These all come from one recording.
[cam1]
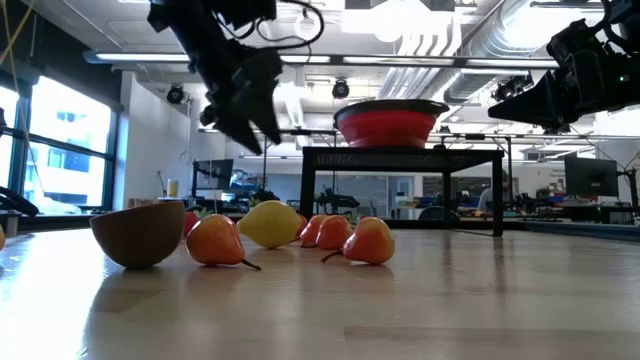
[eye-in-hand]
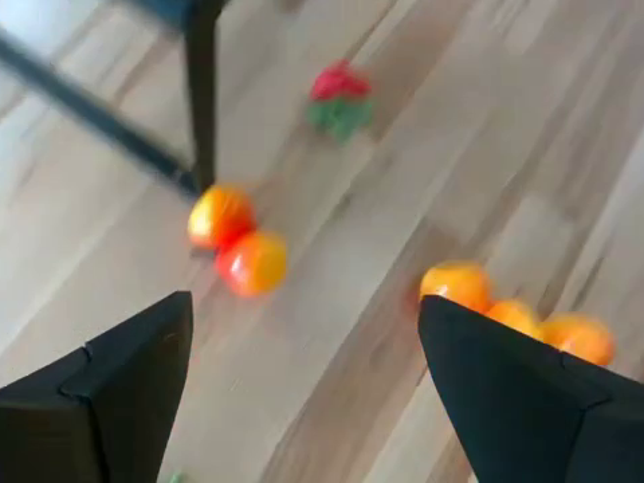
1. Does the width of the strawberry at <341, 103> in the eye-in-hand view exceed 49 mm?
No.
